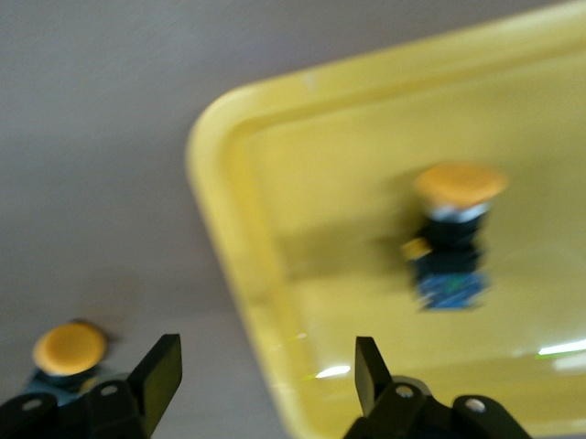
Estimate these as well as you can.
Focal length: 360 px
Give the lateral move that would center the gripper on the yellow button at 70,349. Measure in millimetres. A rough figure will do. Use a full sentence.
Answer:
Relative to the jaws, the side-to-side position of the yellow button at 70,349 is 147 millimetres left.
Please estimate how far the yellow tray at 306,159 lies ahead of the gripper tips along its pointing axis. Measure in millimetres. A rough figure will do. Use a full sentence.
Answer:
The approach-axis offset between the TCP and the yellow tray is 47 millimetres.
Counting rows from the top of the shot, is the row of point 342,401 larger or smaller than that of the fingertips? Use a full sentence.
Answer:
The row number is larger for point 342,401.
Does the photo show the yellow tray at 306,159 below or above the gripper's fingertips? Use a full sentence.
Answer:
In the photo, the yellow tray at 306,159 is above the gripper's fingertips.
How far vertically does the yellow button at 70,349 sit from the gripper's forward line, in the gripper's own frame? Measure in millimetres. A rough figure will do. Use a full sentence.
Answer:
In the gripper frame, the vertical correction needed to align with the yellow button at 70,349 is 41 millimetres down.
